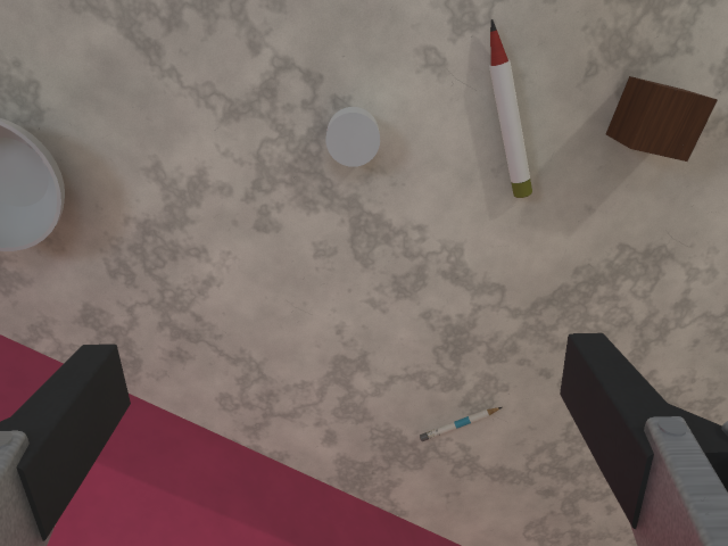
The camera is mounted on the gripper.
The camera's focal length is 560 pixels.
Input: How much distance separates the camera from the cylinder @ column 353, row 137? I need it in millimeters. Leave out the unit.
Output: 409
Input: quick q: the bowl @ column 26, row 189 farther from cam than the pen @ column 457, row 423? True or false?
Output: false
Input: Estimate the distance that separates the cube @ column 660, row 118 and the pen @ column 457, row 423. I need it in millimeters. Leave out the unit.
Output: 326
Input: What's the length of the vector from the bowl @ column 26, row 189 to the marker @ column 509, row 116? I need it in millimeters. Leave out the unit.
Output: 376
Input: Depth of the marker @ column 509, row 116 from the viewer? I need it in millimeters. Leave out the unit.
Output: 411
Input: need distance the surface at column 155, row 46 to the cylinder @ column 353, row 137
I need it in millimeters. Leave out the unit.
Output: 154
